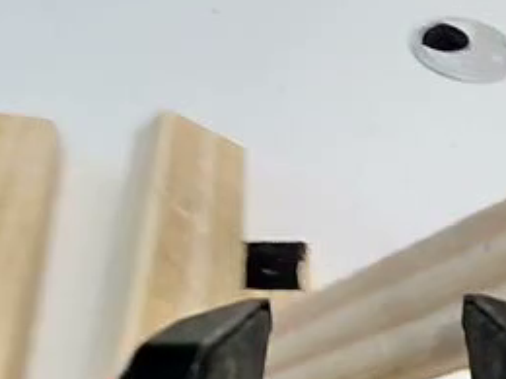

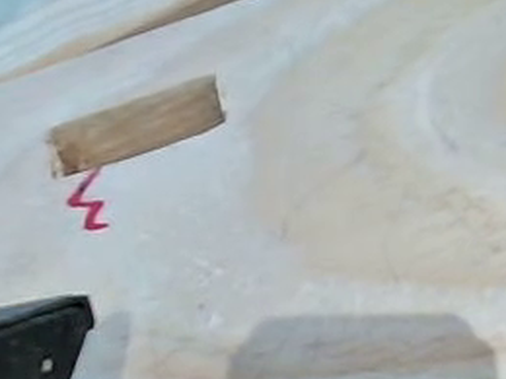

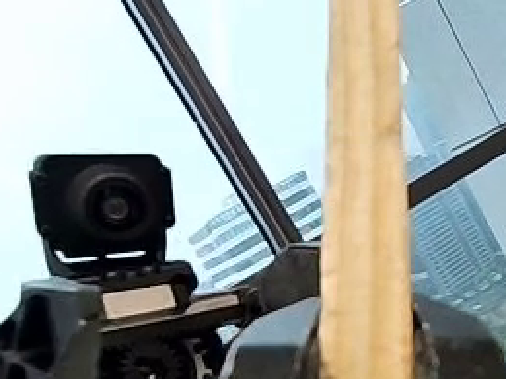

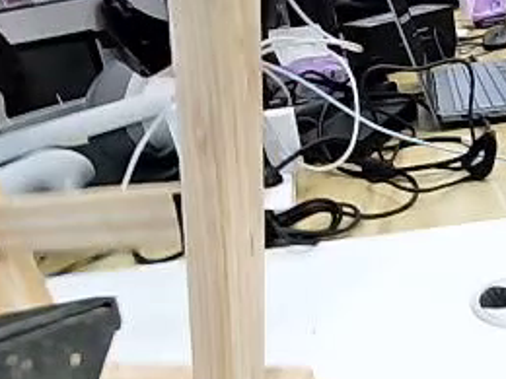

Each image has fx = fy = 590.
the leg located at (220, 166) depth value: 21 cm
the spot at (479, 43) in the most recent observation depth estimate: 123 cm
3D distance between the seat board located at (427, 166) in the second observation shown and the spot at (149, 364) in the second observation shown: 6 cm
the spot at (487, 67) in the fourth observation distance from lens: 94 cm
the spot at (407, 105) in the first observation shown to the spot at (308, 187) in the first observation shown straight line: 7 cm
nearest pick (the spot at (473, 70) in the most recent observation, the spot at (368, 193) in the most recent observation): the spot at (368, 193) in the most recent observation
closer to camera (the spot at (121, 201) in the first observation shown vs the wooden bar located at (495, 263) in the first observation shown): the wooden bar located at (495, 263) in the first observation shown
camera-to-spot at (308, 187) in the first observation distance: 24 cm
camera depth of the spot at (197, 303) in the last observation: 23 cm
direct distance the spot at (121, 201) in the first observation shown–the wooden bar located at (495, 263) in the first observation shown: 15 cm
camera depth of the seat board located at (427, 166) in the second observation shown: 11 cm
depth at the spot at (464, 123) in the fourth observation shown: 73 cm
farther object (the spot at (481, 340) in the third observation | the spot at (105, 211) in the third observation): the spot at (105, 211) in the third observation
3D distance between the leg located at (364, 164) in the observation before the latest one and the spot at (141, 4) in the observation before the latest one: 164 cm
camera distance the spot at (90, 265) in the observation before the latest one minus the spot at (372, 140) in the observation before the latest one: 12 cm
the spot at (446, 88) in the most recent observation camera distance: 86 cm
